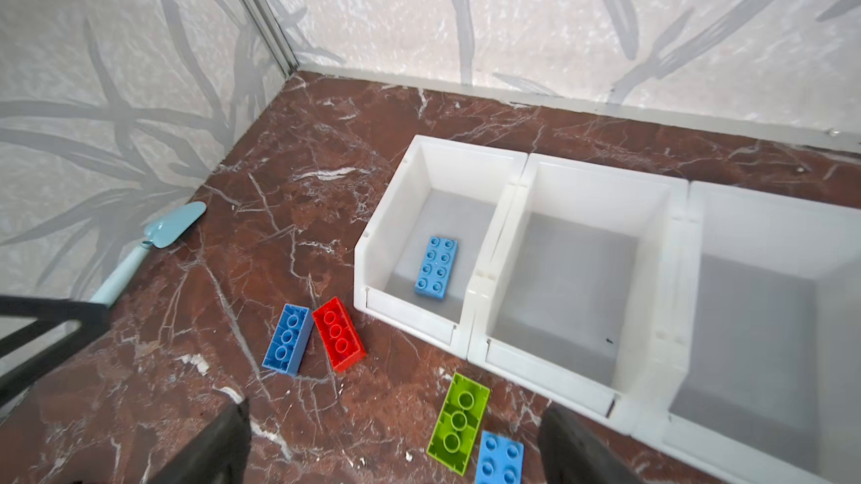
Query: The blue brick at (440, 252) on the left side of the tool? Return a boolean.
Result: False
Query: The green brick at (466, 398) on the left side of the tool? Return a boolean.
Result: False
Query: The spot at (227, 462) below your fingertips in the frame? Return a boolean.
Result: True
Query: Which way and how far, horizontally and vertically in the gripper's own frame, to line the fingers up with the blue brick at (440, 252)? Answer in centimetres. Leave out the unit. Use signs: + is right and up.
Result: 6, -10
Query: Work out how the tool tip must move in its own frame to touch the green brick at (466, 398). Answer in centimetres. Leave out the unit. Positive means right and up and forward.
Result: 7, -16, 13
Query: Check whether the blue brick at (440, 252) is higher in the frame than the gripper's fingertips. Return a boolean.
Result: True
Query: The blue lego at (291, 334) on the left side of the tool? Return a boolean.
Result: True
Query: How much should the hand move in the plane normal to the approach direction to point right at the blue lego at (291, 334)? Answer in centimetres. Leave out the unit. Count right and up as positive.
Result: -10, -17
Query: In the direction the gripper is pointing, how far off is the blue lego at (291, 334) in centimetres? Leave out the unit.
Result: 21
